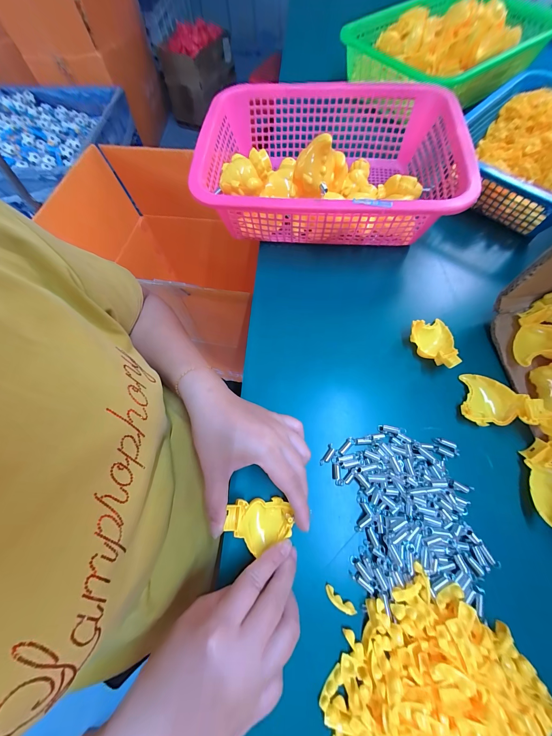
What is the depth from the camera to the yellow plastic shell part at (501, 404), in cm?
27.7
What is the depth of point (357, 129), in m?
0.32
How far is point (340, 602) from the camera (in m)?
0.23
